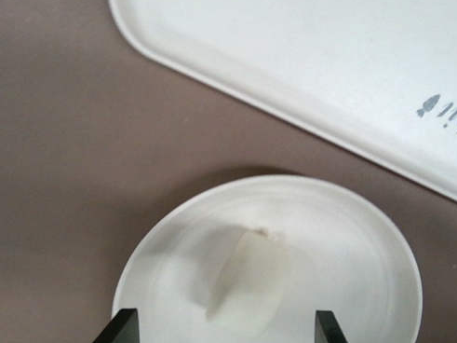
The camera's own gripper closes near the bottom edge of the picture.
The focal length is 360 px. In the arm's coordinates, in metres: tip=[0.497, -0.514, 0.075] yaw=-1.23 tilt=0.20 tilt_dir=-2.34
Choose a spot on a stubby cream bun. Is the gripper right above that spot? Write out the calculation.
Stubby cream bun: pixel (248, 282)
Going straight down, the gripper lands at: (223, 284)
Error right in the picture ≈ 0.015 m
Error up in the picture ≈ 0.002 m
Picture right, in the arm's axes = (cos(yaw), sin(yaw)) = (cos(-1.23), sin(-1.23)) = (0.334, -0.942)
Picture up, in the arm's axes = (-sin(yaw), cos(yaw)) = (0.942, 0.334)
Move = error right × picture right + error up × picture up = 0.015 × (0.334, -0.942) + 0.002 × (0.942, 0.334) = (0.007, -0.013) m
New position = tip + move = (0.497, -0.514) + (0.007, -0.013) = (0.504, -0.527) m
Distance to move = √(0.007² + (-0.013)²) = 0.015 m
Lined up (within 0.02 m)? 0.015 < 0.02, so yes
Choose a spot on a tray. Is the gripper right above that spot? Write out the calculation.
Tray: pixel (338, 55)
Going straight down, the gripper lands at: (223, 284)
Error right in the picture ≈ 0.073 m
Error up in the picture ≈ 0.127 m
Picture right, in the arm's axes = (cos(yaw), sin(yaw)) = (cos(-1.23), sin(-1.23)) = (0.334, -0.942)
Picture up, in the arm's axes = (-sin(yaw), cos(yaw)) = (0.942, 0.334)
Move = error right × picture right + error up × picture up = 0.073 × (0.334, -0.942) + 0.127 × (0.942, 0.334) = (0.144, -0.026) m
New position = tip + move = (0.497, -0.514) + (0.144, -0.026) = (0.641, -0.540) m
Distance to move = √(0.144² + (-0.026)²) = 0.146 m
Lined up (within 0.02 m)? 0.146 ≥ 0.02, so no
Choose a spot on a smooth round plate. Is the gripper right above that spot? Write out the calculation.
Smooth round plate: pixel (358, 252)
Going straight down, the gripper lands at: (223, 284)
Error right in the picture ≈ 0.091 m
Error up in the picture ≈ 0.005 m
Picture right, in the arm's axes = (cos(yaw), sin(yaw)) = (cos(-1.23), sin(-1.23)) = (0.334, -0.942)
Picture up, in the arm's axes = (-sin(yaw), cos(yaw)) = (0.942, 0.334)
Move = error right × picture right + error up × picture up = 0.091 × (0.334, -0.942) + 0.005 × (0.942, 0.334) = (0.035, -0.084) m
New position = tip + move = (0.497, -0.514) + (0.035, -0.084) = (0.532, -0.598) m
Distance to move = √(0.035² + (-0.084)²) = 0.091 m
Lined up (within 0.02 m)? 0.091 ≥ 0.02, so no
